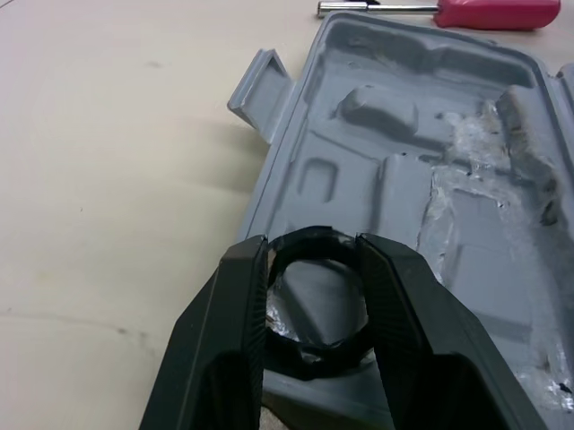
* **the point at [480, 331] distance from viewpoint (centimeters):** 6
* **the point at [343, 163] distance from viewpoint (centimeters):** 14
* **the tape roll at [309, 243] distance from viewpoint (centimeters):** 11
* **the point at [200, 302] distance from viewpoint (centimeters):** 7
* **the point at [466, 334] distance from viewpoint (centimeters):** 6
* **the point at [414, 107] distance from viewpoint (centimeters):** 16
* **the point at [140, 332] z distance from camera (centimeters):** 11
